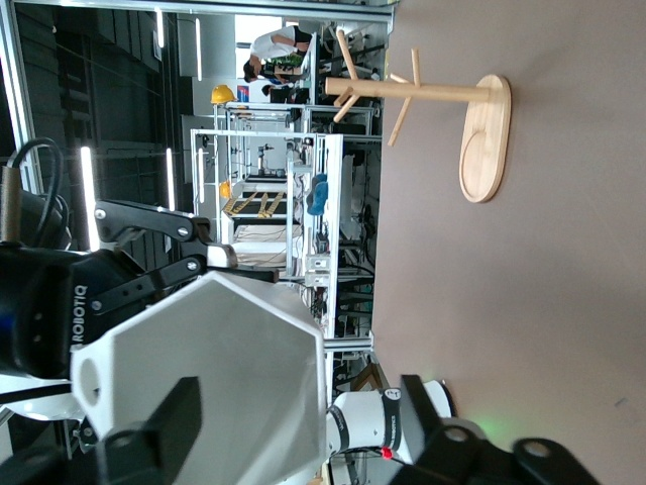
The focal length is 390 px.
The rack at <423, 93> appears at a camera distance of 26.0 inches.
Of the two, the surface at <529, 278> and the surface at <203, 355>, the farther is the surface at <529, 278>.
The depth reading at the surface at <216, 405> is 6.8 inches.
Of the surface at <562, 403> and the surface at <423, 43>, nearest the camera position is the surface at <562, 403>.
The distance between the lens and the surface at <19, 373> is 9.0 inches.
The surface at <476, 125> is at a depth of 28.3 inches.
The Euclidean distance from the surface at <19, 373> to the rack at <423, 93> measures 25.4 inches.
